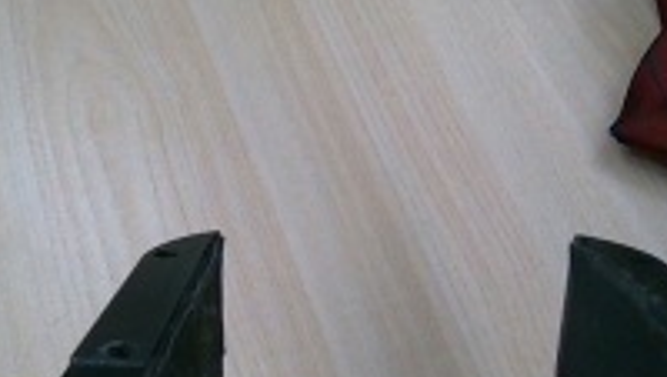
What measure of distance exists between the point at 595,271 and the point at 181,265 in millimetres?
53

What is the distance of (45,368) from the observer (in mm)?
186

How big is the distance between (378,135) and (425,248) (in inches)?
1.35

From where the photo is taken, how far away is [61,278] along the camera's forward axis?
0.194 metres

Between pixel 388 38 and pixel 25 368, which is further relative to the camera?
pixel 388 38

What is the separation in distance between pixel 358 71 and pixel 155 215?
0.228 feet

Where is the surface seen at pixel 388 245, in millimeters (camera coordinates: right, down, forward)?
(14, 15, 189)

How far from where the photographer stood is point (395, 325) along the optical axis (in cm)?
18.2

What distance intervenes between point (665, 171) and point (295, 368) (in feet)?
0.354

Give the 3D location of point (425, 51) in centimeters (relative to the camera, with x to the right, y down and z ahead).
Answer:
(2.6, -3.8, 20.7)

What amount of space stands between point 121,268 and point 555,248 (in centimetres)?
11.4

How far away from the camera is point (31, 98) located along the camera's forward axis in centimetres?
21.4

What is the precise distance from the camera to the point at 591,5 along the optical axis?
0.207m

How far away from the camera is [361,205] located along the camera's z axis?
0.193 m

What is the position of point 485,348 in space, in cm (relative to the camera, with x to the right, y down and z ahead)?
(3.7, 4.0, 17.8)

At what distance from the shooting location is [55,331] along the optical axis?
0.190 m

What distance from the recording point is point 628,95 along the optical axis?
0.188 m

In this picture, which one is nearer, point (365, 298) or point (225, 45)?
point (365, 298)

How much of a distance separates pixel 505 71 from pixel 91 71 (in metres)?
0.119

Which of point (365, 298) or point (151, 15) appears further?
point (151, 15)

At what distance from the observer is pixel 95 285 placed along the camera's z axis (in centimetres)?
19.3
